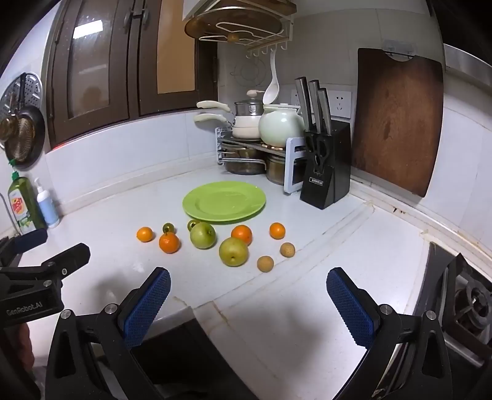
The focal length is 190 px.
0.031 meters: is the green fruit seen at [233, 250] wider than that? Yep.
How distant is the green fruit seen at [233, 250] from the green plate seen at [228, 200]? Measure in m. Approx. 0.241 meters.
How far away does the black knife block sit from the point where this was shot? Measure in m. Approx. 0.445 meters.
